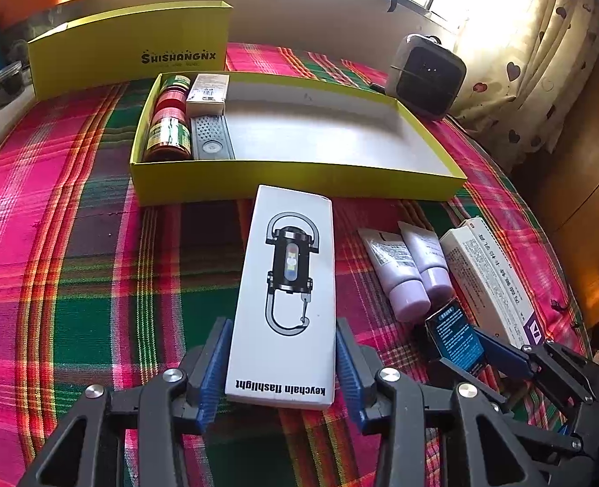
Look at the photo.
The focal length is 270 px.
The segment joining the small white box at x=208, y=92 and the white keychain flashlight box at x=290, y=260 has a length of 6 in.
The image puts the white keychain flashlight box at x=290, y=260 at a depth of 5 in.
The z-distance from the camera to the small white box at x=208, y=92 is 7 in.
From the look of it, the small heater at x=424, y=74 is 13 in from the camera.
